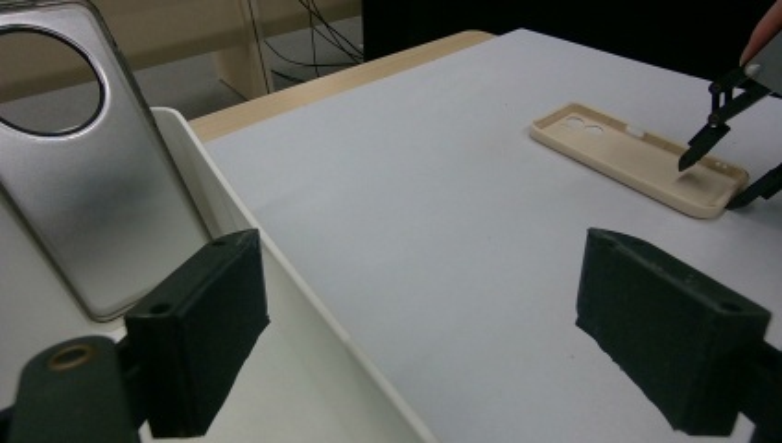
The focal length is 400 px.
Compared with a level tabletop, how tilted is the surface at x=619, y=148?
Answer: 0 deg
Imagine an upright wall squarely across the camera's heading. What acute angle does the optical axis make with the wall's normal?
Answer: 42 deg
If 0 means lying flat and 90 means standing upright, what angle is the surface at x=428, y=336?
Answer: 0 deg
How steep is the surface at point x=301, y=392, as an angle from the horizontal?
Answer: 4 deg
